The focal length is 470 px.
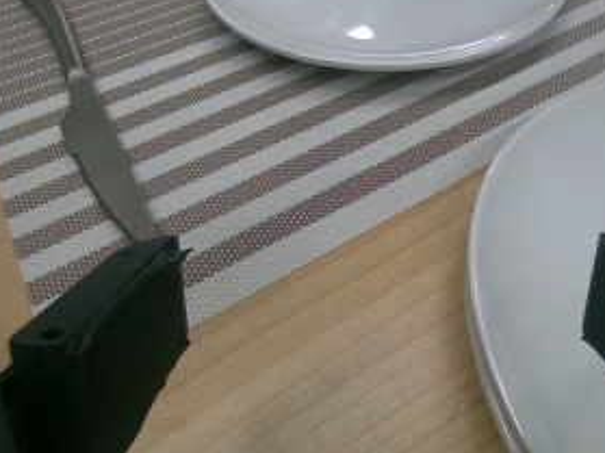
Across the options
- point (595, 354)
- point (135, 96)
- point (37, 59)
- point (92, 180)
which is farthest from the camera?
point (37, 59)

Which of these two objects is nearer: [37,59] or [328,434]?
[328,434]

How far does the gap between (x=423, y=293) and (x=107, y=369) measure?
114 mm

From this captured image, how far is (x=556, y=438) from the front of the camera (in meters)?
0.107

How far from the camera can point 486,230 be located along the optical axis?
0.144m

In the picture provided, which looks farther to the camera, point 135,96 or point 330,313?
point 135,96

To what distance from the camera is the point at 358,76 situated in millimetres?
227

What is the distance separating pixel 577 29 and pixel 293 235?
0.194 m

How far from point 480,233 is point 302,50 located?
122 mm

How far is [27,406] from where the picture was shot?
2.46 inches

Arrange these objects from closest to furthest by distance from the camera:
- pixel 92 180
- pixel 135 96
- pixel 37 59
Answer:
pixel 92 180 < pixel 135 96 < pixel 37 59

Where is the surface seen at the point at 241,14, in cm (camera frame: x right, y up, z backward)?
(-3.0, 10.8, -24.2)

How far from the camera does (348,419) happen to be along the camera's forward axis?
13.7 centimetres

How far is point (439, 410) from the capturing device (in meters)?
0.136

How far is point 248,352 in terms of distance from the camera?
5.97 inches

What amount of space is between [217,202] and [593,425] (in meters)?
0.144

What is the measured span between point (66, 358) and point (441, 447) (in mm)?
108

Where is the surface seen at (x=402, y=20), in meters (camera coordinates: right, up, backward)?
(0.053, 0.109, -0.246)

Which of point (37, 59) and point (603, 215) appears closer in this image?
point (603, 215)

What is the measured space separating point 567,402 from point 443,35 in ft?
0.604

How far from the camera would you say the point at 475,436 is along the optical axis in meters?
0.130

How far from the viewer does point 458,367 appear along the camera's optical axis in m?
0.142

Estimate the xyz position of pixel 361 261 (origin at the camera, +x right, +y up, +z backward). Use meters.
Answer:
(0.021, -0.012, -0.167)
